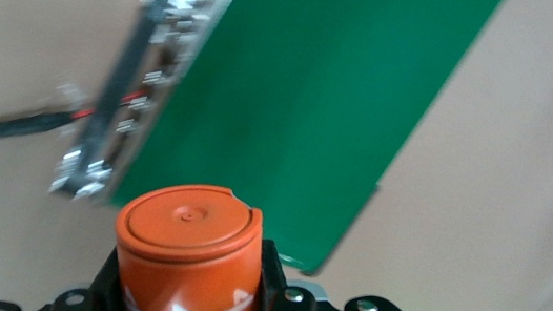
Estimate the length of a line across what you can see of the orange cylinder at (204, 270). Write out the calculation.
Physical size ≈ 4.1 cm
Edges: (120, 270), (260, 270)
Size in the image = 260 - 120 = 140 px
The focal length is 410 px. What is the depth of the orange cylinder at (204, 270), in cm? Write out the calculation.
Depth = focal length * physical size / size in the image = 410 * 4.1 / 140 = 12.0 cm
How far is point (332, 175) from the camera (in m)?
0.246
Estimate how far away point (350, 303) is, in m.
0.110
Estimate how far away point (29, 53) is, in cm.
23.9
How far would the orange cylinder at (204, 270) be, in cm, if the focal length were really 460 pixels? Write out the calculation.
Depth = focal length * physical size / size in the image = 460 * 4.1 / 140 = 13.5 cm
